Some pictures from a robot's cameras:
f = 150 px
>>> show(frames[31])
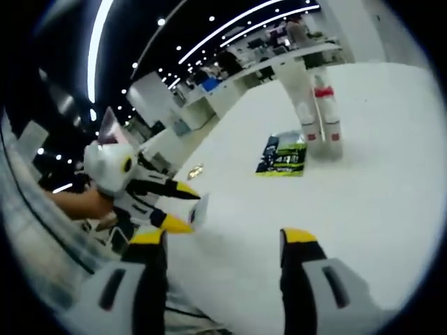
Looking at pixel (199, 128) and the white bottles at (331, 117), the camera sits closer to the white bottles at (331, 117).
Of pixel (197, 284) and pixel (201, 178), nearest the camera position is pixel (197, 284).
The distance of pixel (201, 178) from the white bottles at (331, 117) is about 0.39 m.
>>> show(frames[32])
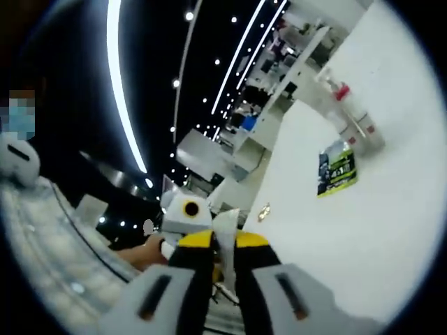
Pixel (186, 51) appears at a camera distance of 2.08 m.
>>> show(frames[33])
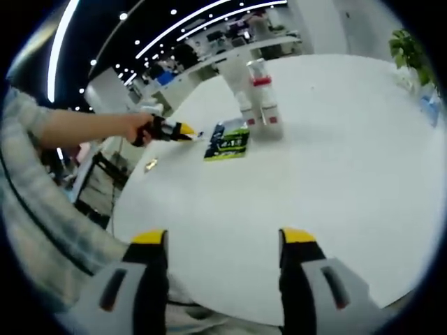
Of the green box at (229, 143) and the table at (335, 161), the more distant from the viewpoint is the green box.
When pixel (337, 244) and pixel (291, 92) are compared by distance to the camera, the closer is pixel (337, 244).
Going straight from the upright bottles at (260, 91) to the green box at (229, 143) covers 0.16 m.
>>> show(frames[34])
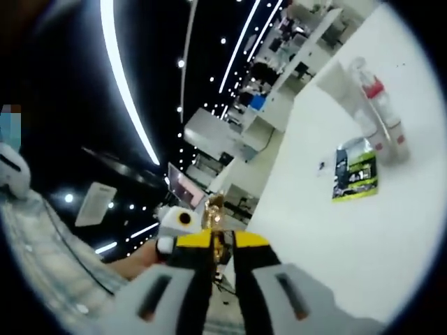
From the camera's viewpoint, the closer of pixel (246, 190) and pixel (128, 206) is pixel (246, 190).
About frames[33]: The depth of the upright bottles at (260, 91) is 0.25 m.
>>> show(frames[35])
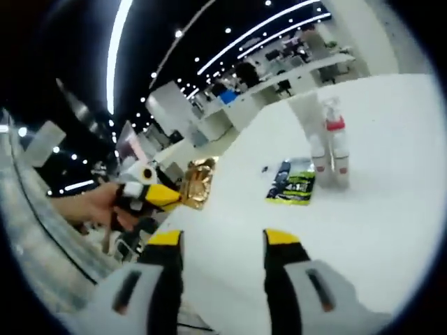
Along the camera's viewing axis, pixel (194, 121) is 3.84 m out.
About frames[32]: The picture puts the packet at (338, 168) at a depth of 0.26 m.
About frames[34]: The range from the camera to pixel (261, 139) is 3.66 m.
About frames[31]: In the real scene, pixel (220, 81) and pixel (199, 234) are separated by 3.45 m, point to point.
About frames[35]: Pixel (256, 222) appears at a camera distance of 0.31 m.
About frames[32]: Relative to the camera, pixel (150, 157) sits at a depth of 3.87 m.
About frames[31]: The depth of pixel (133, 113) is 4.46 m.
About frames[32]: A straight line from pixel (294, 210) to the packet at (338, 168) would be 0.16 m long.
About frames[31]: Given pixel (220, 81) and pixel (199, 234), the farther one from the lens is pixel (220, 81).
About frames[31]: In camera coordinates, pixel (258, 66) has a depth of 2.05 m.
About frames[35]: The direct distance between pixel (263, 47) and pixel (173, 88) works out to 3.72 m.
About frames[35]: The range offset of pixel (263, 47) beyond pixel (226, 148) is 1.17 m.
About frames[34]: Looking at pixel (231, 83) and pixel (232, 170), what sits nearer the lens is pixel (232, 170).
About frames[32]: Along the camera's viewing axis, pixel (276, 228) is 0.38 m out.
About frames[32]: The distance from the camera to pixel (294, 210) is 0.35 m.
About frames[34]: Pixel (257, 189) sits 2.13 m from the camera.
